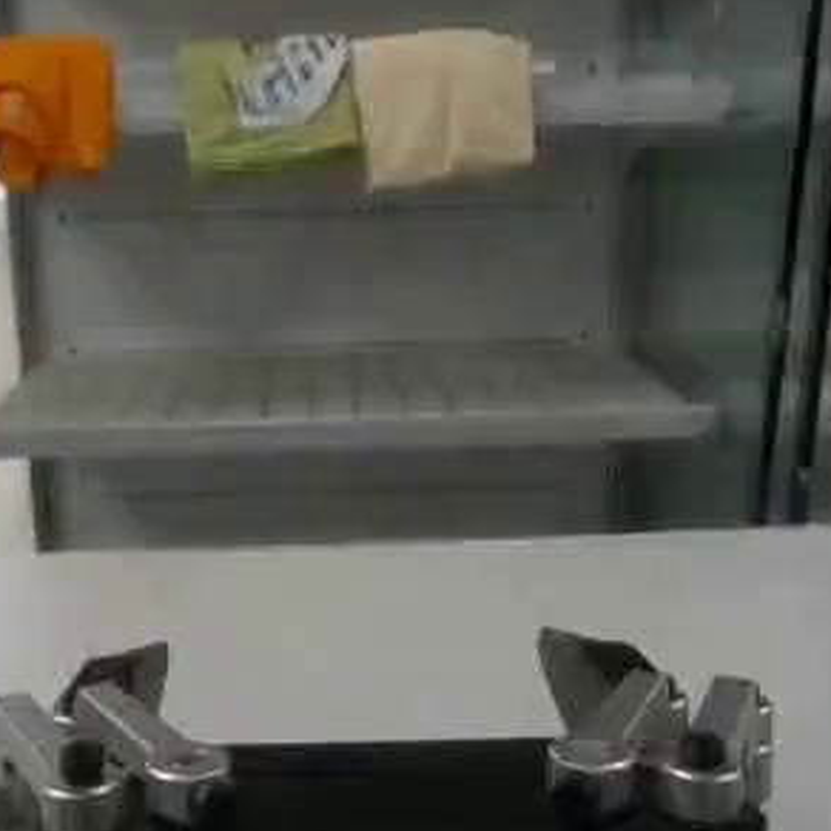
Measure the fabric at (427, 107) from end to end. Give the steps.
Physical size: about 18.6 cm
Endpoints: (361, 116), (530, 95)
Apparent size = sqrt((530 - 361)^2 + (116 - 95)^2) = 170 px
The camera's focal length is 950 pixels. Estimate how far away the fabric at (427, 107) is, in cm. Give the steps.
Distance from the camera = focal length * physical size / apparent size = 950 * 18.6 / 170 = 103.9 cm
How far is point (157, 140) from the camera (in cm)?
104.3
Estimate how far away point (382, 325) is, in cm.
146.3
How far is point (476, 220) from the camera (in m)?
1.417
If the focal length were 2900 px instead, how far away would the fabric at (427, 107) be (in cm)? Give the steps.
Distance from the camera = focal length * physical size / apparent size = 2900 * 18.6 / 170 = 317.3 cm
